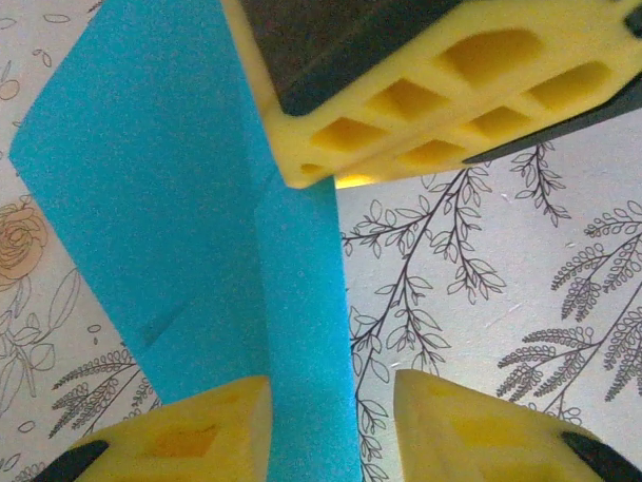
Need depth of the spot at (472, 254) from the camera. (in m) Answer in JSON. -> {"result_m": 0.116}
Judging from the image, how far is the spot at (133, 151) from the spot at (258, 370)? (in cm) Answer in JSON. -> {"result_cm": 8.0}
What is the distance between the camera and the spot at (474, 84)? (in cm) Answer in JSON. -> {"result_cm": 4.9}
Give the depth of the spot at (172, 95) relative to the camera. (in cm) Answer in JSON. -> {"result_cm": 13.1}
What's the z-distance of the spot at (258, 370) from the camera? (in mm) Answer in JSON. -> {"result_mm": 113}
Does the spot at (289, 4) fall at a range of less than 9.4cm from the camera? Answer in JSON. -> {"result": true}
